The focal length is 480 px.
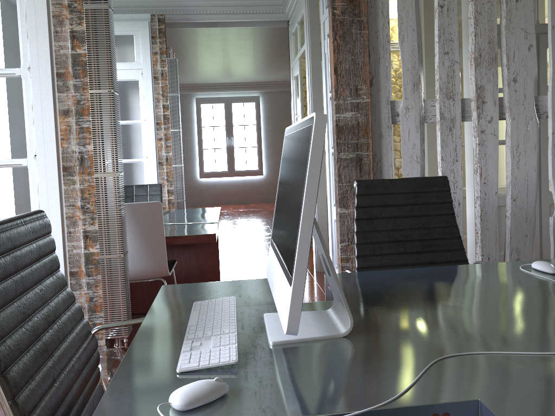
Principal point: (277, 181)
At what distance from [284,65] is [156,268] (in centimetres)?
767

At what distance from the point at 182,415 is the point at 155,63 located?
503 cm

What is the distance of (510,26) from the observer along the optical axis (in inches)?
95.9

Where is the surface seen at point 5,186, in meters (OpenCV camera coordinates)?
(-1.31, 0.02, 2.31)

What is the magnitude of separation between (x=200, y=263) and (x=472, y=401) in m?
2.93

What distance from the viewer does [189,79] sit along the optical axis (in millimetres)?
11082

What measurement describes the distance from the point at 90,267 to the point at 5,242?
53.9 inches

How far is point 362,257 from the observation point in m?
2.00

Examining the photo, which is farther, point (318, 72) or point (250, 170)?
point (250, 170)

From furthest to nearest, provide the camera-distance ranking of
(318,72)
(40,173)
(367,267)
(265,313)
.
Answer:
(318,72) → (40,173) → (367,267) → (265,313)

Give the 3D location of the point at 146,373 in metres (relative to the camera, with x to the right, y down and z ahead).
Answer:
(-0.25, 0.37, 0.92)

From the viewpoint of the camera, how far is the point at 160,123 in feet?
17.7

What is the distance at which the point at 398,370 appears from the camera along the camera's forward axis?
0.89m

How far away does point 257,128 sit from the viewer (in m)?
11.9

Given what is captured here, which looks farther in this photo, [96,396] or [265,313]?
[96,396]

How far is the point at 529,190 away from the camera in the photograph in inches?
97.9

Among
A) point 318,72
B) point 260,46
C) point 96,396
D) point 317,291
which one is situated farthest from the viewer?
point 260,46

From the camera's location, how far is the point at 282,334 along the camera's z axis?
1.07 meters

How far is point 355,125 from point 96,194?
1291 mm

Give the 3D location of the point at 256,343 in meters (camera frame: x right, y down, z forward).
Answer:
(-0.05, 0.35, 1.05)

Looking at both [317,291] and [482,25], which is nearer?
[482,25]

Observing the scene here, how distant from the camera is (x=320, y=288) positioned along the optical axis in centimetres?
409

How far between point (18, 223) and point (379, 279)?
40.8 inches
